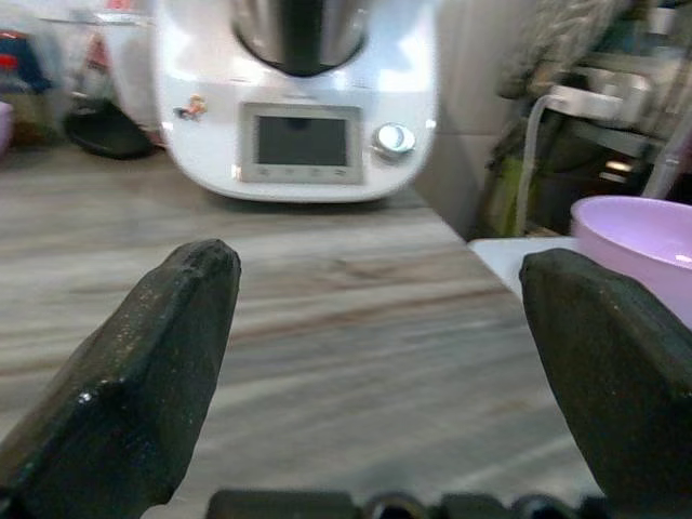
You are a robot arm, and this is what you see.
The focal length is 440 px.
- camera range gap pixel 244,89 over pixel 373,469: 10 inches
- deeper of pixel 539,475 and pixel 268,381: pixel 268,381
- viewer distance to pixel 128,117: 23 inches
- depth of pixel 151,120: 24 inches
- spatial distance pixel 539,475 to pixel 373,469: 3 inches
